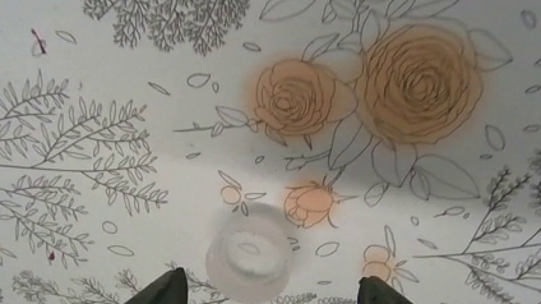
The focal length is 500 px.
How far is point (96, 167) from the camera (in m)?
0.20
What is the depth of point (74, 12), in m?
0.17
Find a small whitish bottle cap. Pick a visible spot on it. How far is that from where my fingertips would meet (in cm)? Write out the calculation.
Where the fingertips would meet: at (272, 283), depth ≈ 14.9 cm
Small whitish bottle cap: at (248, 258), depth ≈ 20.3 cm
Forward = object depth − fingertip depth = 20.3 − 14.9 = 5.4 cm
Right of the fingertips ≈ -1.0 cm
Down from the fingertips ≈ -0.3 cm
Total distance = √(forward² + right² + down²) = √(5.4² + (-1.0)² + (-0.3)²) = 5.5 cm
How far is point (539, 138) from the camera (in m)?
0.16
